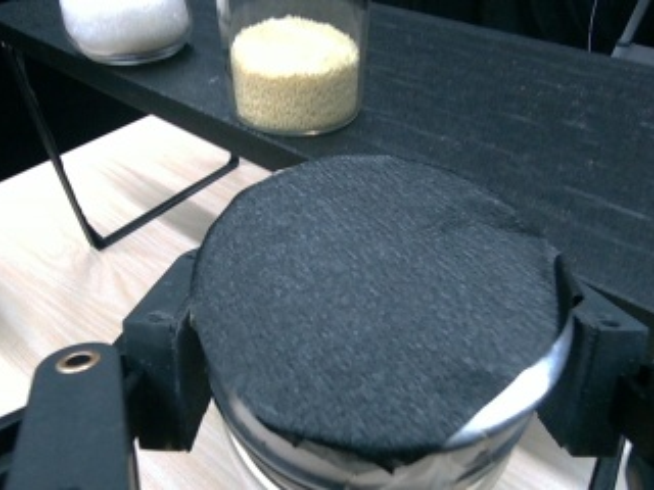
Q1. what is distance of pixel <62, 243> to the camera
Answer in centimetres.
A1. 44.5 cm

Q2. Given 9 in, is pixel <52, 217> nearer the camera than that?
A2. no

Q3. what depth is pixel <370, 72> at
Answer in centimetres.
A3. 23.4 cm

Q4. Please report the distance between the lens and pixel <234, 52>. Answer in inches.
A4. 6.6 in

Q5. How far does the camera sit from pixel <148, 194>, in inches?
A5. 19.9 in

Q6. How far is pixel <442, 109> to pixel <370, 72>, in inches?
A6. 2.0 in

